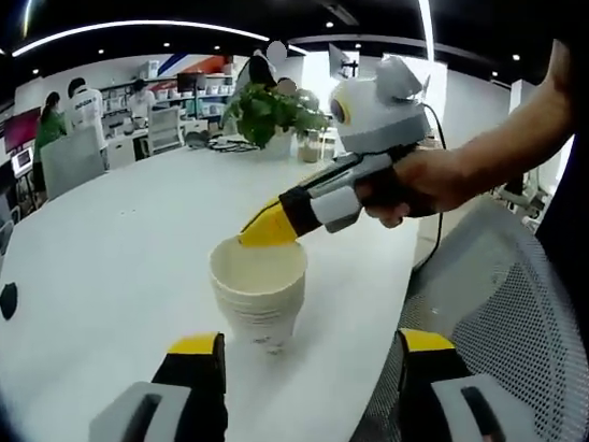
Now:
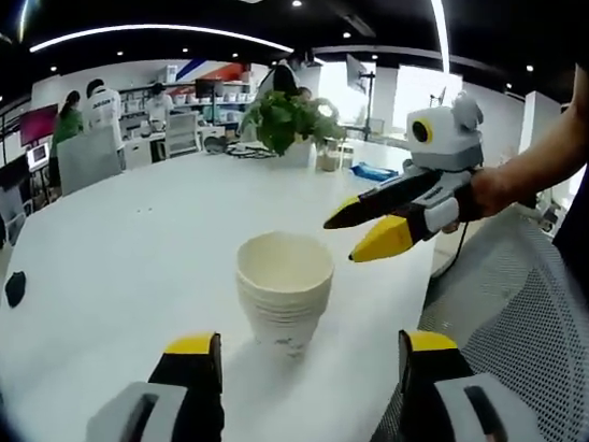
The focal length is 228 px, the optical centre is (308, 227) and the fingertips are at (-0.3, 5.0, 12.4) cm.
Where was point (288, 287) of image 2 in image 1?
[263, 289]
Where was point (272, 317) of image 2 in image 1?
[250, 319]
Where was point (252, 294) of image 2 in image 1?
[229, 299]
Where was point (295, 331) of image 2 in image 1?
[272, 331]
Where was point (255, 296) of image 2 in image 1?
[231, 299]
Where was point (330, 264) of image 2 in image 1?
[303, 262]
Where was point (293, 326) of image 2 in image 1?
[270, 326]
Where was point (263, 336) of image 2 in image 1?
[244, 336]
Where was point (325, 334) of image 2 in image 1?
[305, 330]
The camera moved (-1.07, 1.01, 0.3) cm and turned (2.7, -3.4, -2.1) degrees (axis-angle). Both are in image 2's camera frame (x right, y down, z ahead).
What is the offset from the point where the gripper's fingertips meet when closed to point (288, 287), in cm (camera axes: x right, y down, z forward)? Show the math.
In image 1: (263, 289)
Lens distortion: too large to triangulate
Estimated depth ~ 19.4 cm
Right of the camera = (x - centre x) * depth / focal length = (288 - 308) * 19.4 / 228 = -1.7 cm
Down from the camera = (y - centre y) * depth / focal length = (287 - 227) * 19.4 / 228 = 5.1 cm
From the fingertips = (right, down, depth) - fingertips = (-1.7, 5.1, 19.4) - (-0.3, 5.0, 12.4) = (-1.4, 0.1, 7.0) cm
Would the fingertips close on that exact spot? no
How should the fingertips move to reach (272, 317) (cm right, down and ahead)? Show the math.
In image 1: (250, 319)
Lens distortion: too large to triangulate
Estimated depth ~ 15.2 cm
Right of the camera ~ -2.6 cm
Down from the camera ~ 6.4 cm
From the fingertips = (right, down, depth) - fingertips = (-2.6, 6.4, 15.2) - (-0.3, 5.0, 12.4) = (-2.3, 1.4, 2.8) cm
Would the fingertips close on that exact spot? no
